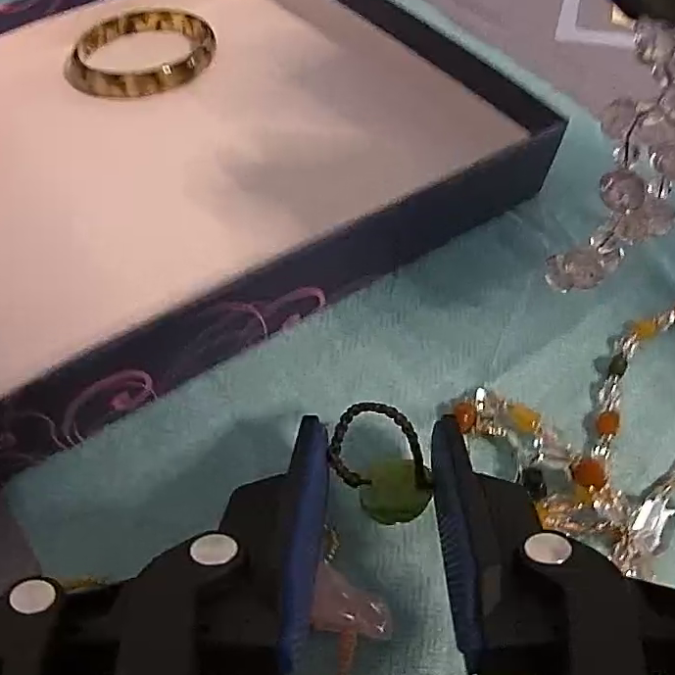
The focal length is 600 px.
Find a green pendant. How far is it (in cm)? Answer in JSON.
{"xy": [395, 499], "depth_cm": 11.7}
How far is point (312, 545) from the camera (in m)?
0.09
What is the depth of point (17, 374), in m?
0.13
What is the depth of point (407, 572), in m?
0.12
